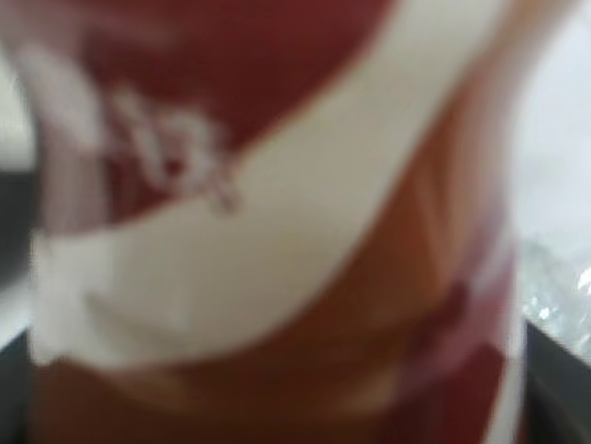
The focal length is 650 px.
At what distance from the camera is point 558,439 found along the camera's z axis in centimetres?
7.0

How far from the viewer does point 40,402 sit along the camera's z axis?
0.08m

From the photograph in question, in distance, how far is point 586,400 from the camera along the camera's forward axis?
78 millimetres

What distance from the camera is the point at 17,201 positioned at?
0.718 ft

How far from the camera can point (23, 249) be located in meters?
0.22

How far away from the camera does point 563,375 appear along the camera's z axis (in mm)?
84

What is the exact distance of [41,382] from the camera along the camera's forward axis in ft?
0.27

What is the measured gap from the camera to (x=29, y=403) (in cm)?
7.8
